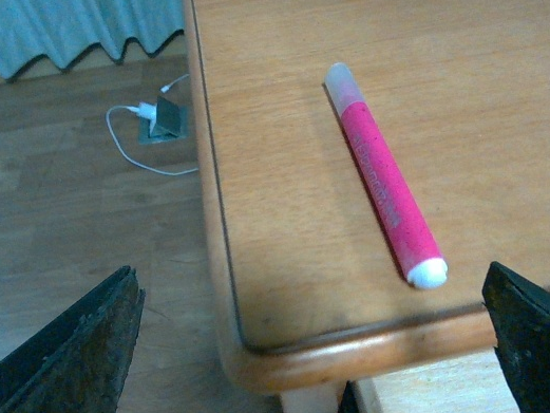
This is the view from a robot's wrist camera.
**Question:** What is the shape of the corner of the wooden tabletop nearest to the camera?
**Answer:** The nearest corner of the tabletop is rounded.

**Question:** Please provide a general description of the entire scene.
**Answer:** A bright pink marker with a white end lies on a brown wooden tabletop, with the dark jaws of a gripper visible at the left and right edges of the image. Beyond the table, a white cable and plug rest at a floor outlet on a grey-brown floor. The scalloped hem of a blue-green curtain hangs in the upper left.

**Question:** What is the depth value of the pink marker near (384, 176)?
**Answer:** 7.2 inches

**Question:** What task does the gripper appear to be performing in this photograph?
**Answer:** The gripper appears to be approaching the wooden surface, possibly to pick up the object lying on it.

